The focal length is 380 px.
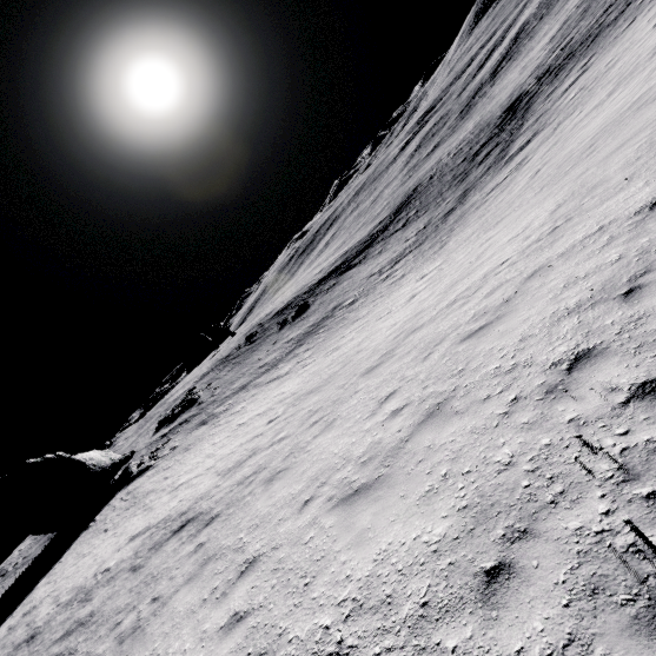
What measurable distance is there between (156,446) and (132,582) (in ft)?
68.0

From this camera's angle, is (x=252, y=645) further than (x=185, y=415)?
No

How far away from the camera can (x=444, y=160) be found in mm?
45111

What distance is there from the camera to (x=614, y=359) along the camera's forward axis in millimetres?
4352

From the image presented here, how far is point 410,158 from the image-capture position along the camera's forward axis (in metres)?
70.8

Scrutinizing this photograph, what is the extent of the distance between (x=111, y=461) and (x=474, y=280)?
87.2 feet

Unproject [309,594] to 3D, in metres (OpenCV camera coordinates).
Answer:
(-0.24, 3.26, 4.50)

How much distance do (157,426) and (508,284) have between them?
35.6m

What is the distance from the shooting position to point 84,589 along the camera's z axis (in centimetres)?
1250

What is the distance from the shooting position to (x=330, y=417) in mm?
10204

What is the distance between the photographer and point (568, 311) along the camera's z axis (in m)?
5.85

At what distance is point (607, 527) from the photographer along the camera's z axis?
2911mm

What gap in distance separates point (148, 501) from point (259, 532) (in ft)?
45.2

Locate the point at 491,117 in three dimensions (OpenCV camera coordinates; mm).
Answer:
(17004, -22005, 40964)

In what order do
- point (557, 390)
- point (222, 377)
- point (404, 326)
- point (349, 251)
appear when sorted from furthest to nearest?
point (349, 251), point (222, 377), point (404, 326), point (557, 390)

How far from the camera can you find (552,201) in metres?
12.3

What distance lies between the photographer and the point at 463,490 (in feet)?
13.7

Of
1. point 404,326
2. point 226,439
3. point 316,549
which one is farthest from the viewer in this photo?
point 226,439

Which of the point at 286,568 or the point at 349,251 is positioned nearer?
the point at 286,568

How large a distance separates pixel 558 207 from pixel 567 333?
766 centimetres

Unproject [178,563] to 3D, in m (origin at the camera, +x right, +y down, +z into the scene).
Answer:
(-3.60, 5.65, 8.71)

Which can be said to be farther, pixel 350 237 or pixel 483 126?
pixel 350 237

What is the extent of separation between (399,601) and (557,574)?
144 centimetres
